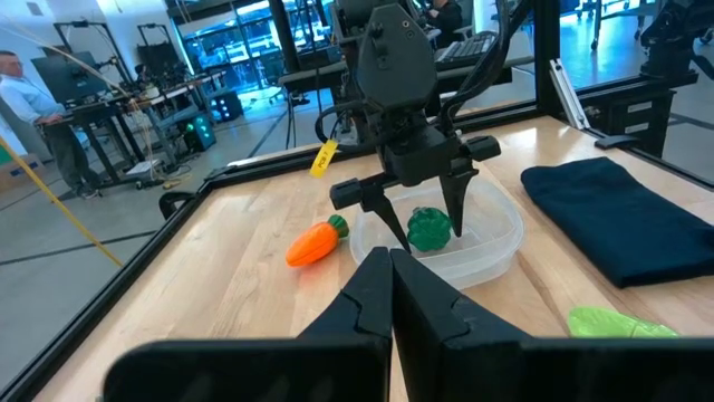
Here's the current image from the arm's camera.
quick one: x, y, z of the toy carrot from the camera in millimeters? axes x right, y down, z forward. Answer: -53, 48, 443
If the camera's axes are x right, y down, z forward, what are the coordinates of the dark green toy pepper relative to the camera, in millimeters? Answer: 77, 20, 396
